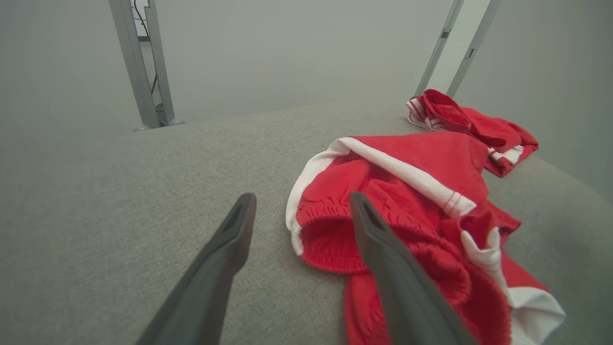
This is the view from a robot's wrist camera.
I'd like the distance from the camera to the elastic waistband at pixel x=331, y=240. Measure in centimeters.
Somewhere near 16 cm.
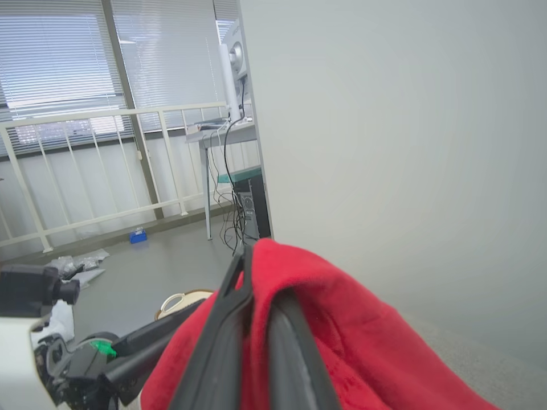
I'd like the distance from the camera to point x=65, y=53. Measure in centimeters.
Somewhere near 189 cm.
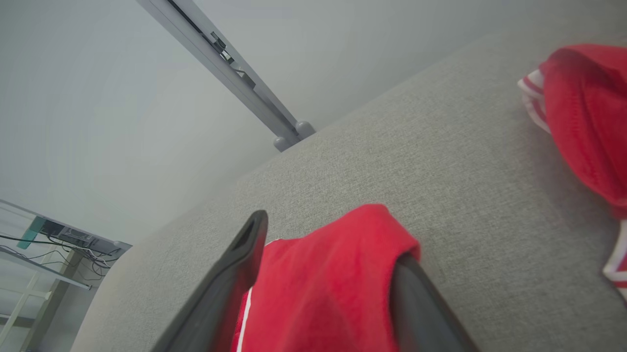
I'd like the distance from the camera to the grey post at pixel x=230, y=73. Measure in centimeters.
Somewhere near 52 cm.
